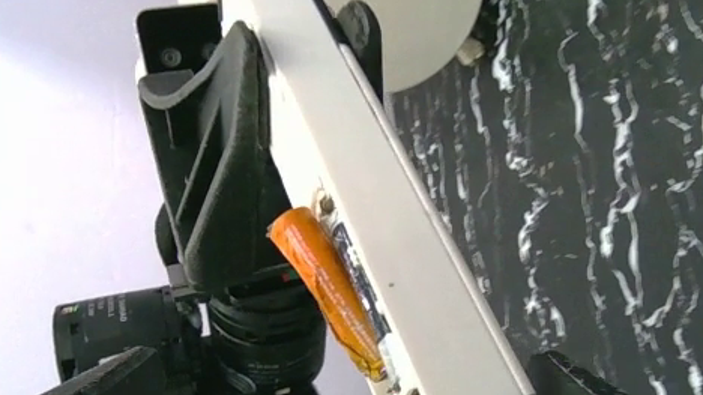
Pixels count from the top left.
The remote control at (368,178) closer than 0.09 m to the fingertips? Return a boolean.
True
How far away from the viewer does the orange battery at (328,290) sit? [meters] Use a full sentence.
The orange battery at (328,290) has a depth from the camera of 0.14 m.
